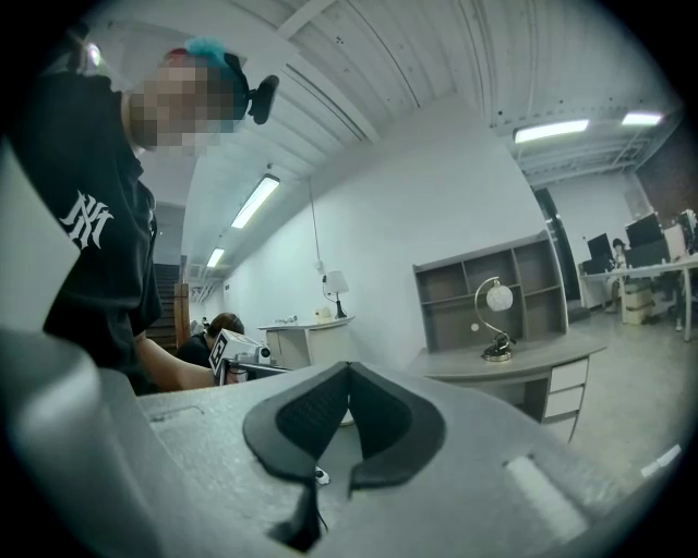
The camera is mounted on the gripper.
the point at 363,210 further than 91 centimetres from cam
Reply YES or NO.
YES.
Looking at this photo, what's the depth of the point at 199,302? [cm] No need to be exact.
The point at 199,302 sits about 460 centimetres away.
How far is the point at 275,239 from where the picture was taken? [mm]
2385 millimetres, roughly.
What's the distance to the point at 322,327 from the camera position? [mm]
It's 1046 millimetres away.
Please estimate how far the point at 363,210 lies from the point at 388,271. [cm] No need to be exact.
I get 63 centimetres.
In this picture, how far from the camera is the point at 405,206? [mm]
Around 1250 millimetres.
